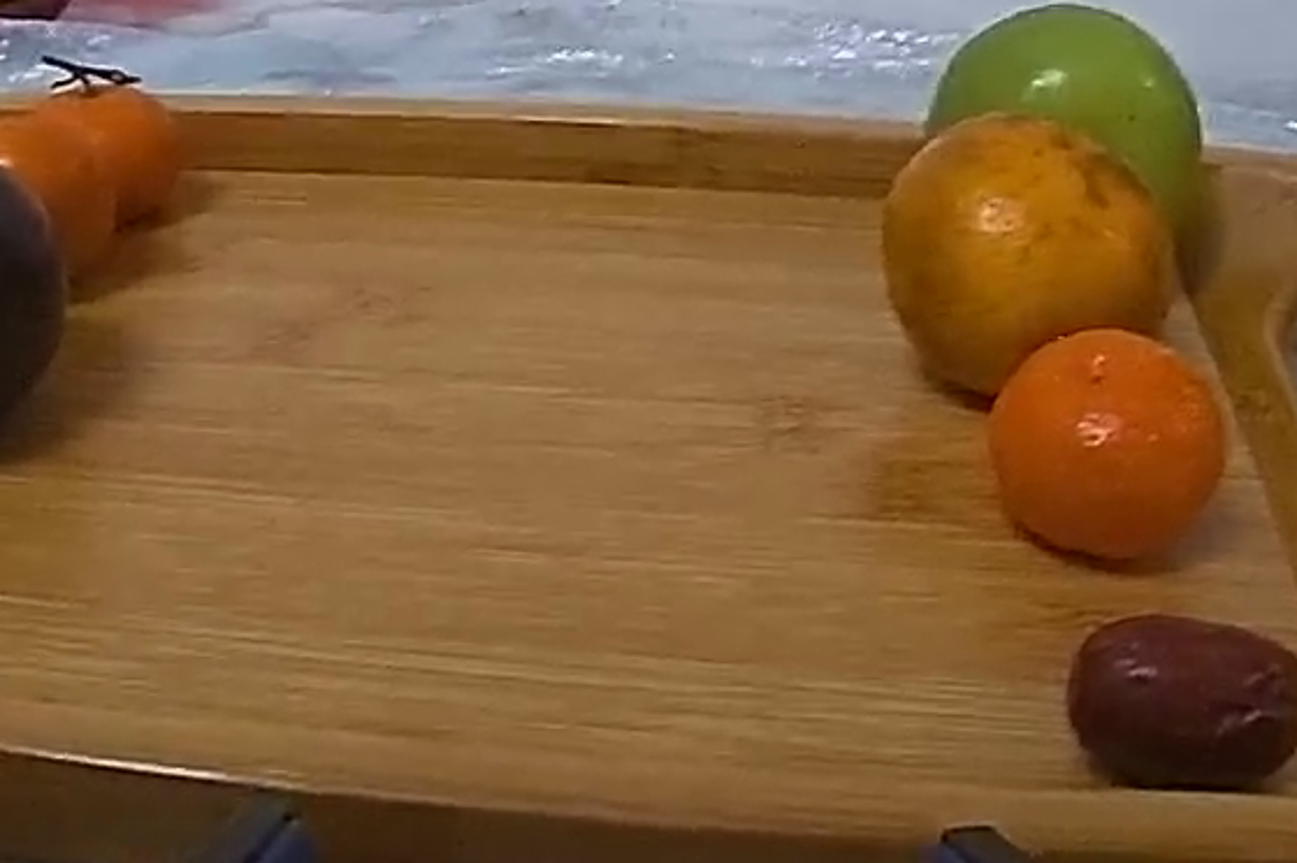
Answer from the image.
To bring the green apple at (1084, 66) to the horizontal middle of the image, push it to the left.
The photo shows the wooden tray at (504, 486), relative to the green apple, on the left.
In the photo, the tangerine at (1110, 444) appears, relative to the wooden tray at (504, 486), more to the right.
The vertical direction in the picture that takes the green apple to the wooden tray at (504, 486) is down.
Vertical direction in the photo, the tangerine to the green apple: up.
